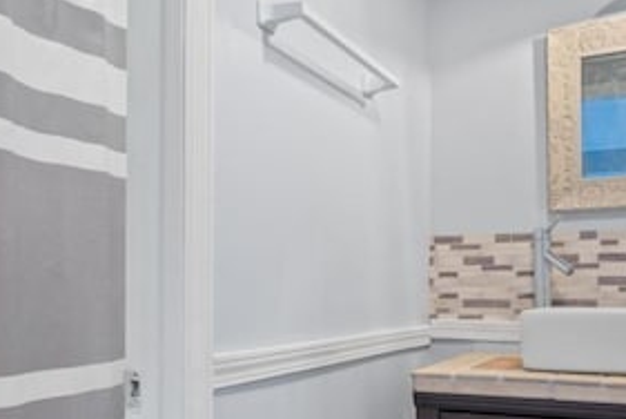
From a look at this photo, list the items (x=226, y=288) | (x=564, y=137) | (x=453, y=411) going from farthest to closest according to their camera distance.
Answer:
1. (x=564, y=137)
2. (x=453, y=411)
3. (x=226, y=288)

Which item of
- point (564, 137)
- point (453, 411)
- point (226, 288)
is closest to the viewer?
point (226, 288)

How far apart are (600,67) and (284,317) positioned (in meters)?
1.17

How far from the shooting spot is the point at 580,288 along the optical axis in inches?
70.6

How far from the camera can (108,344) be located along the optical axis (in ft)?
6.76

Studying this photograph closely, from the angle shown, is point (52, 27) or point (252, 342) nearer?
point (252, 342)

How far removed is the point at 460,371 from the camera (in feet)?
4.65

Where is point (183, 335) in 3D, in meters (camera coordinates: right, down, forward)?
(-0.19, 0.19, 1.02)

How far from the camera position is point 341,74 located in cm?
153

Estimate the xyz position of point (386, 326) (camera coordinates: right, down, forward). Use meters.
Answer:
(0.20, 0.31, 1.71)

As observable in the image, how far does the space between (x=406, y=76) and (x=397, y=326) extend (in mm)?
708

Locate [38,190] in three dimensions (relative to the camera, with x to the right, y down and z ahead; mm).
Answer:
(-748, -46, 1909)

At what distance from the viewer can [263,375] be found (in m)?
1.20

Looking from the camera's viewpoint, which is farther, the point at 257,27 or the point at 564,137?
the point at 564,137

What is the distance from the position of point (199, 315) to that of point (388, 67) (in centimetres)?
100

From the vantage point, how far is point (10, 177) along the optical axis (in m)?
1.84

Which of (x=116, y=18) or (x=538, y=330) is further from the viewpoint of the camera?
(x=116, y=18)

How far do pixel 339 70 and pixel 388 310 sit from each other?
626 millimetres

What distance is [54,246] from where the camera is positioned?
194cm

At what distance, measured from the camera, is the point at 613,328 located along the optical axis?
1368 mm

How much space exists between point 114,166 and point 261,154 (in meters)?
1.03

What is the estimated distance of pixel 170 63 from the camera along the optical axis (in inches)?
41.6

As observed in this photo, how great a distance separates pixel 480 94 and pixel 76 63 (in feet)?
3.92
